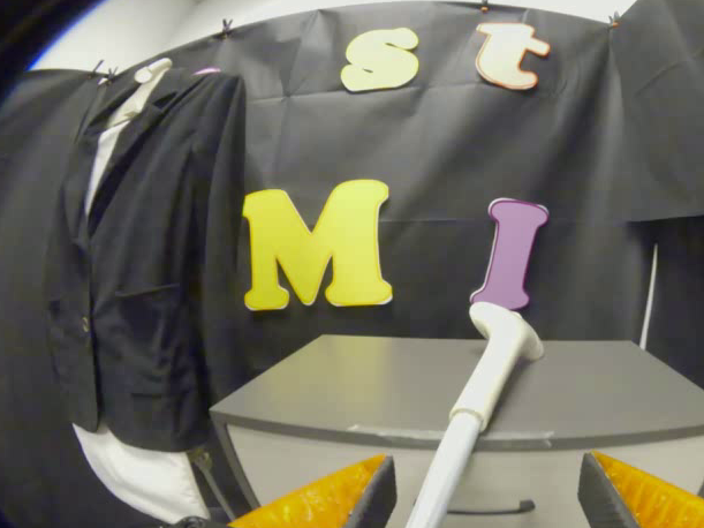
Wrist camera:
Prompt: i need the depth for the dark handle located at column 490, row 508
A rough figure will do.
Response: approx. 28 cm

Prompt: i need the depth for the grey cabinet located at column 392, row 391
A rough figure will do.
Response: approx. 40 cm

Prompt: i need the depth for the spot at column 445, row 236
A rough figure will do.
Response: approx. 87 cm

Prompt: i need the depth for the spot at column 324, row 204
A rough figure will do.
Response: approx. 96 cm

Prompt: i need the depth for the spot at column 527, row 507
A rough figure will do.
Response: approx. 26 cm

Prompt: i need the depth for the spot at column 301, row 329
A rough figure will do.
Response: approx. 99 cm

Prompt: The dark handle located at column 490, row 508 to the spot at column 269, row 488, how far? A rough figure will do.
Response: approx. 27 cm

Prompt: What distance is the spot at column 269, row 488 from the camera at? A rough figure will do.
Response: approx. 37 cm

